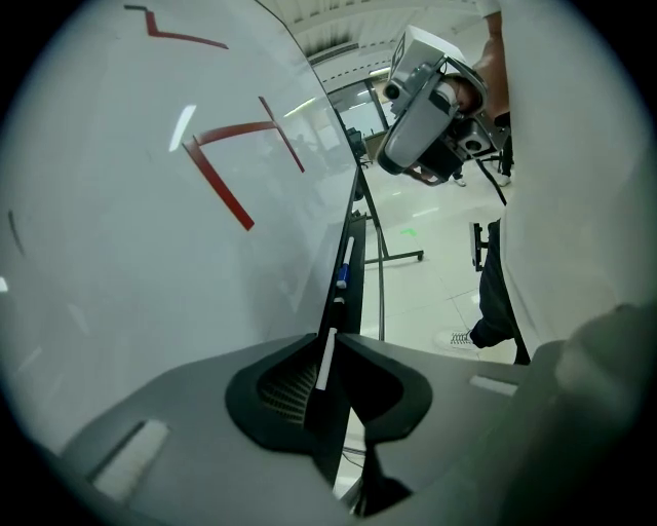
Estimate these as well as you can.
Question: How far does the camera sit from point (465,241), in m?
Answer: 1.060 m.

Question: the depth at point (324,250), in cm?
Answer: 22.4 cm.

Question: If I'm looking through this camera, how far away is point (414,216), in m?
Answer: 1.577 m.

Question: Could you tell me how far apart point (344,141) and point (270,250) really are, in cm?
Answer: 68.7 cm.

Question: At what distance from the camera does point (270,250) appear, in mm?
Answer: 129 mm.

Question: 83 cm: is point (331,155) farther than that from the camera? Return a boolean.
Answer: False

